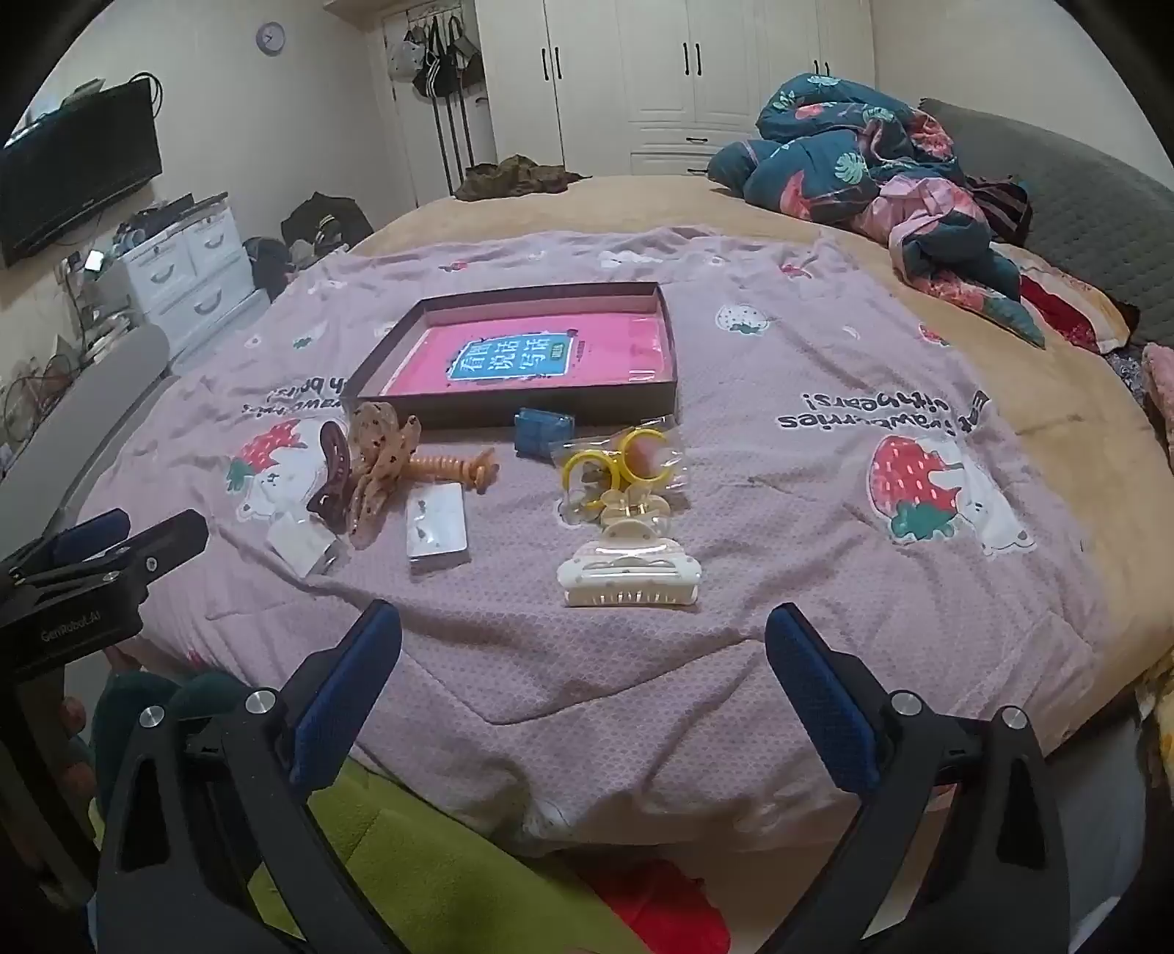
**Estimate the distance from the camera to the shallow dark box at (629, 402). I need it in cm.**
roughly 35.0 cm

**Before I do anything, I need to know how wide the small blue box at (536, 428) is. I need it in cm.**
roughly 4.3 cm

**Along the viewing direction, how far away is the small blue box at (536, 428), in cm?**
roughly 33.6 cm

